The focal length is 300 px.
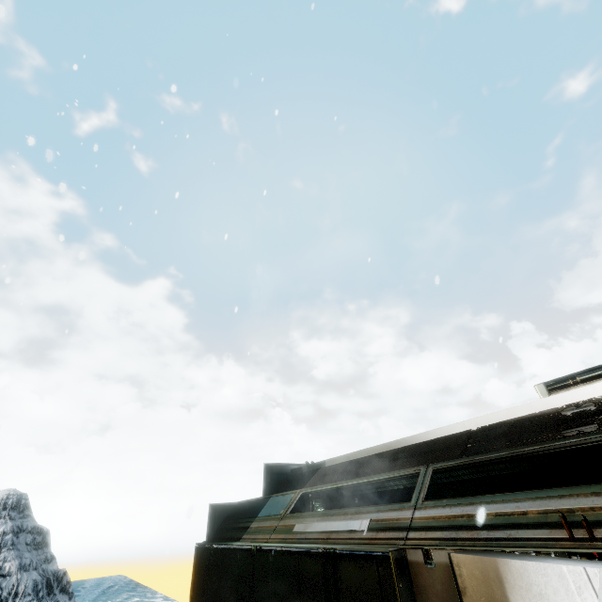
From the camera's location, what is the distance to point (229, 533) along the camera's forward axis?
25.4ft

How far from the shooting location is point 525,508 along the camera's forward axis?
10.2 ft

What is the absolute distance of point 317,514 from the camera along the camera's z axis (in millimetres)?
5703

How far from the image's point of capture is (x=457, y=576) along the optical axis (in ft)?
9.27

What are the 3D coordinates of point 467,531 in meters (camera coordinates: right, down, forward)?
(1.84, 2.56, 3.34)

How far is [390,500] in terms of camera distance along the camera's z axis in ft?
36.8

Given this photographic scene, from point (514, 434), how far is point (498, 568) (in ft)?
10.6

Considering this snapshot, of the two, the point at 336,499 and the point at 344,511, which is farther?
the point at 336,499

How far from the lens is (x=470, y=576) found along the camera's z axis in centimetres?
269

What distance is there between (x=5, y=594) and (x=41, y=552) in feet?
5.91

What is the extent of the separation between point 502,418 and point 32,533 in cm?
1456

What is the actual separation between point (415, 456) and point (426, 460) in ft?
1.44

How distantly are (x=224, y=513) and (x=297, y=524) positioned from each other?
435 cm

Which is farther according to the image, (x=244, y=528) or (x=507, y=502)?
(x=244, y=528)

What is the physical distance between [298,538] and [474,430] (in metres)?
3.92

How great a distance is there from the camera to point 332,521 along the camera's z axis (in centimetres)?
516

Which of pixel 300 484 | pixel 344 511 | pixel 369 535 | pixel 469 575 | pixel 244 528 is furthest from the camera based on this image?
pixel 300 484

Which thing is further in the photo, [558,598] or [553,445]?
[553,445]

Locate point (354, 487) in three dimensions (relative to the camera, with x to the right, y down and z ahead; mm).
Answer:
(1934, 6794, 10953)

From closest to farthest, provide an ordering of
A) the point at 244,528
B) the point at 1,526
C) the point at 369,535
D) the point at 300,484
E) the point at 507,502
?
the point at 507,502
the point at 369,535
the point at 244,528
the point at 300,484
the point at 1,526

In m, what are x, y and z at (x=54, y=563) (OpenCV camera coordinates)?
(-8.24, 8.77, 10.04)

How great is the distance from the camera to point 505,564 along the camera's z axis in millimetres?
2381

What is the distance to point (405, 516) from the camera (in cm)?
413
